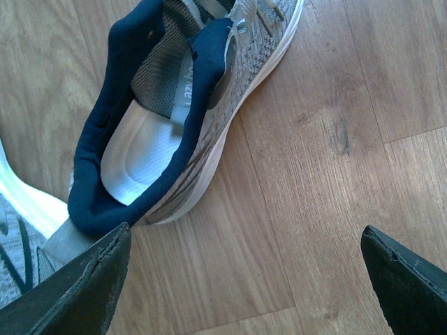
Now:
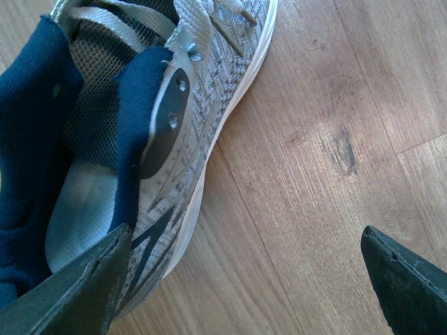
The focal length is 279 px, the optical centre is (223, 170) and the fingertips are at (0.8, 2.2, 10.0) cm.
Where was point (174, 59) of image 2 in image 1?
[232, 27]
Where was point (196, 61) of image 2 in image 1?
[241, 33]
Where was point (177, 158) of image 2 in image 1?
[224, 100]
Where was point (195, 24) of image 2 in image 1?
[247, 4]
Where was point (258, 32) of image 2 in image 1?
[284, 27]
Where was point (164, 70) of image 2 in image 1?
[228, 33]
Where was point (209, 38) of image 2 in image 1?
[253, 16]
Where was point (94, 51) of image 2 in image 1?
[169, 22]
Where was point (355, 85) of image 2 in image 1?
[356, 83]
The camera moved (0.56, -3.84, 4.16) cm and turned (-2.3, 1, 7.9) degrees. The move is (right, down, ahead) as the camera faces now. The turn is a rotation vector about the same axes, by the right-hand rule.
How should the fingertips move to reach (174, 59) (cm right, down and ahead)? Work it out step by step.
Same point in image 1: (232, 27)
Lens distortion: small
Without the rotation = (232, 27) rotated by (2.3, -1, -7.9) degrees = (206, 13)
Parallax in y = 13 − 59 = -46 px
Pixels from centre = 13 − 170 = -157 px
Depth = (focal length × move down − pixels from centre × move ahead) / parallax = (279 × (-3.84) − (-157) × 4.16) / (-46) = (-1071.36 − (-653.12)) / (-46) = -418.24 / (-46) = 9.1 cm
Right of the camera = (x − centre x) × depth / focal length = (174 − 223) × 9.1 / 279 = -1.6 cm
Down from the camera = (y − centre y) × depth / focal length = (59 − 170) × 9.1 / 279 = -3.6 cm
From the fingertips = (right, down, depth) − fingertips = (-1.6, -3.6, 9.1) − (0.8, 2.2, 10.0) = (-2.4, -5.8, -0.9) cm
Between the fingers? no
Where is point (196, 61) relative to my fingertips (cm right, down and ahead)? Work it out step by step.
Same point in image 1: (241, 33)
Lens distortion: small
Without the rotation = (241, 33) rotated by (2.3, -1, -7.9) degrees = (216, 18)
Parallax in y = 18 − 61 = -43 px
Pixels from centre = 18 − 170 = -152 px
Depth = (focal length × move down − pixels from centre × move ahead) / parallax = (279 × (-3.84) − (-152) × 4.16) / (-43) = (-1071.36 − (-632.32)) / (-43) = -439.04 / (-43) = 10.2 cm
Right of the camera = (x − centre x) × depth / focal length = (196 − 223) × 10.2 / 279 = -1.0 cm
Down from the camera = (y − centre y) × depth / focal length = (61 − 170) × 10.2 / 279 = -4.0 cm
From the fingertips = (right, down, depth) − fingertips = (-1.0, -4.0, 10.2) − (0.8, 2.2, 10.0) = (-1.8, -6.2, 0.2) cm
Between the fingers? no
